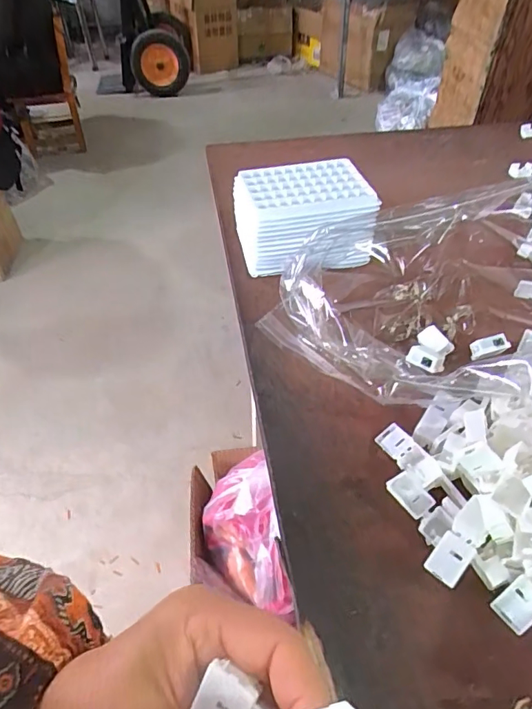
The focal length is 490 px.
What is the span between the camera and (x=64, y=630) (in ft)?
0.701

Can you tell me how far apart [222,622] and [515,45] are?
56.03 inches

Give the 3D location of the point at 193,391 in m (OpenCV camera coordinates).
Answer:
(-0.204, 0.104, 1.364)

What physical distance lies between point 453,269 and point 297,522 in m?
0.298

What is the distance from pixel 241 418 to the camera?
129.3 centimetres

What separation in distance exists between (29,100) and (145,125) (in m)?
0.646

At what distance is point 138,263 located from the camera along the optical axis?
173.4 cm

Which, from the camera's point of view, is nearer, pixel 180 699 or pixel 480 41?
pixel 180 699

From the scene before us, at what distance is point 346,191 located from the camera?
0.480m

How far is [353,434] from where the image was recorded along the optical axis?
1.197 ft

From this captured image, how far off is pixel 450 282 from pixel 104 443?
0.958 m

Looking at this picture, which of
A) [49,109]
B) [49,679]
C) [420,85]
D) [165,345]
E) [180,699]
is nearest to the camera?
[180,699]

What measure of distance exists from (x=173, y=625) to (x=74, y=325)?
1499 millimetres

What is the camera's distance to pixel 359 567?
0.971 feet

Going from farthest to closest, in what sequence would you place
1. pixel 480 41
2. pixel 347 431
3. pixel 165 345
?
pixel 165 345 > pixel 480 41 > pixel 347 431

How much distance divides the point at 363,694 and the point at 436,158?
0.709 meters

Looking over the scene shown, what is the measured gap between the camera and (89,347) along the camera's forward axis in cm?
147.2

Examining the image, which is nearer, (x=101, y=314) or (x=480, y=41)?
(x=480, y=41)

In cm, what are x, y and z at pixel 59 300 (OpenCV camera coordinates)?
(-69.4, -18.2, 163.2)

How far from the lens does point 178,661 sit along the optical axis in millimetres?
177

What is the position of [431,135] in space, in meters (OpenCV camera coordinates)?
(0.254, -0.335, 0.744)

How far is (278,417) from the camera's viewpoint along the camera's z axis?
374 millimetres

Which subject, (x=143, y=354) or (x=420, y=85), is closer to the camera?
(x=143, y=354)
